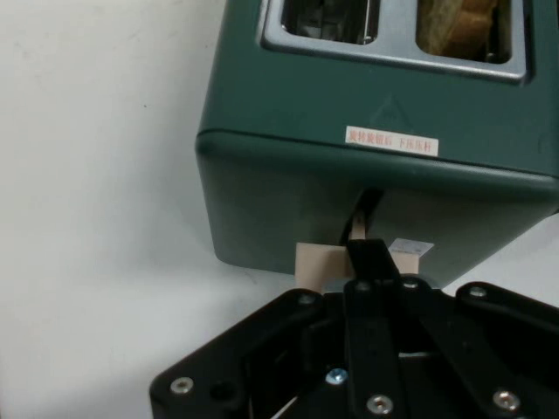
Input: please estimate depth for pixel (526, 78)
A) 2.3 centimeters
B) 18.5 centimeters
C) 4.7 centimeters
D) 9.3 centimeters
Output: B)
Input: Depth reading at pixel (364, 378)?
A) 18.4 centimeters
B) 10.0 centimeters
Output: B)
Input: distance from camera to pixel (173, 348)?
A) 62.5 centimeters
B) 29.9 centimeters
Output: B)
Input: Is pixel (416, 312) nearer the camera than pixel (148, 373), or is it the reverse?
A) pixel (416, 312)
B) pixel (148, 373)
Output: A)
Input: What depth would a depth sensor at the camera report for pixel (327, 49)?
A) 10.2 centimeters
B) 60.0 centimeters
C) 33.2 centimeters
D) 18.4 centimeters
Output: D)
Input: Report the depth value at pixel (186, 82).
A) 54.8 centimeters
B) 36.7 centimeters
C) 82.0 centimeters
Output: B)
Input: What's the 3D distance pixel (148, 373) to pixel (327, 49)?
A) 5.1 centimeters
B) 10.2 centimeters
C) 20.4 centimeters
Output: C)
